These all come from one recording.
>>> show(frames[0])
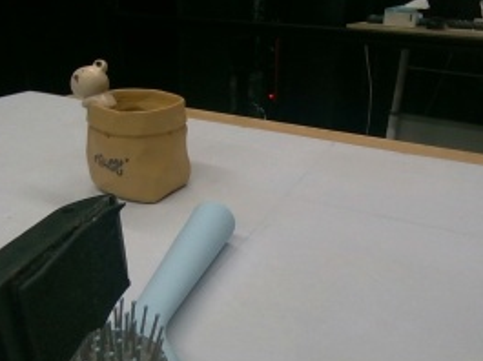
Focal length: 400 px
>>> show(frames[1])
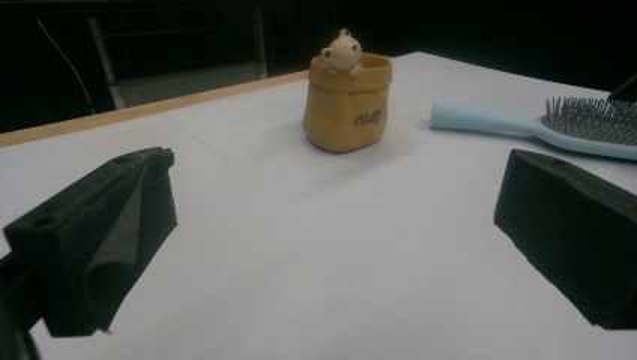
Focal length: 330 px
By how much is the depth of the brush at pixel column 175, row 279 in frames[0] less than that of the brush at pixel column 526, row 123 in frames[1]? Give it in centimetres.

11.8 centimeters

